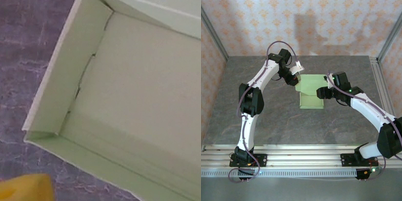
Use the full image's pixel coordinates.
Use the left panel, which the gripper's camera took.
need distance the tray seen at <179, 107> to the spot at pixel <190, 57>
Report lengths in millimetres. It's about 35 millimetres.
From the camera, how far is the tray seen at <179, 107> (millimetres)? It's about 252 millimetres away.
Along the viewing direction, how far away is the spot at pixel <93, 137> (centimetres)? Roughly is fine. The spot at pixel <93, 137> sits about 28 centimetres away.
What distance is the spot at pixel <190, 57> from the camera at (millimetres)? I'd estimate 253 millimetres.
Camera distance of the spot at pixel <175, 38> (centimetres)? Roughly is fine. The depth is 26 centimetres.
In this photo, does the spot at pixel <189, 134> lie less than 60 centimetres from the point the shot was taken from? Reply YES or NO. YES
